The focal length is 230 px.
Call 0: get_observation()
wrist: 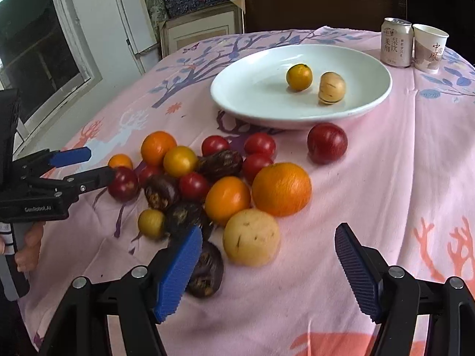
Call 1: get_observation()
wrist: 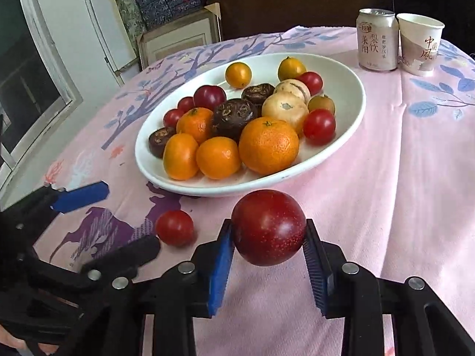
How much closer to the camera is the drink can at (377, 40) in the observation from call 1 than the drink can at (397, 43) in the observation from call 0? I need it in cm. 6.4 centimeters
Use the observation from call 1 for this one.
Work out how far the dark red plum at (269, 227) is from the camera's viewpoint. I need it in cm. 10.3 centimeters
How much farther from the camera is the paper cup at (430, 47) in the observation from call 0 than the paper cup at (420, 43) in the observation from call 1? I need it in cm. 6.2 centimeters
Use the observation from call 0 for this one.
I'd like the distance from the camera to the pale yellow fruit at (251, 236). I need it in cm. 14.5 centimeters
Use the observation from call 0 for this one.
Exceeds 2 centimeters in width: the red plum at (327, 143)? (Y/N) Y
